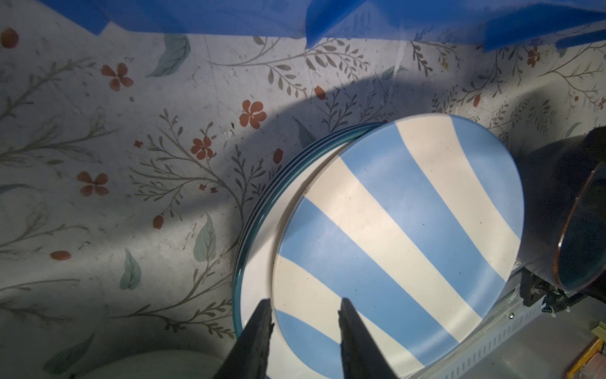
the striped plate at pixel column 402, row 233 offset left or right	Right by 7.4 centimeters
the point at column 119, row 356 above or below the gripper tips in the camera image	Below
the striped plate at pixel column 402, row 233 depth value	15.4 centimeters
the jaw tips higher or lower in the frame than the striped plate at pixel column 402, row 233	Lower
